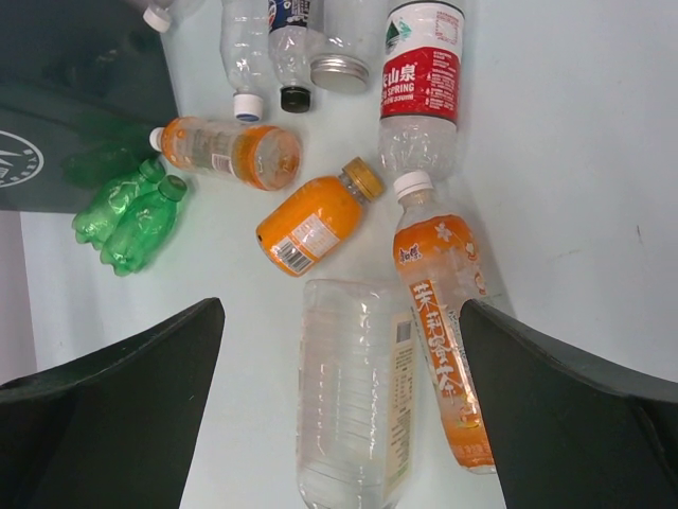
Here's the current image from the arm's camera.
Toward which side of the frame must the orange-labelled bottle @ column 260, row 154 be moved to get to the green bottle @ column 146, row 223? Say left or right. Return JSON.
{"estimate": "left"}
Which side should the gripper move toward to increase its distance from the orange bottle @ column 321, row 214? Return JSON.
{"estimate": "right"}
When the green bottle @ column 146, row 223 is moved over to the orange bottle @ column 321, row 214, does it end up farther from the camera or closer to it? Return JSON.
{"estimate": "closer"}
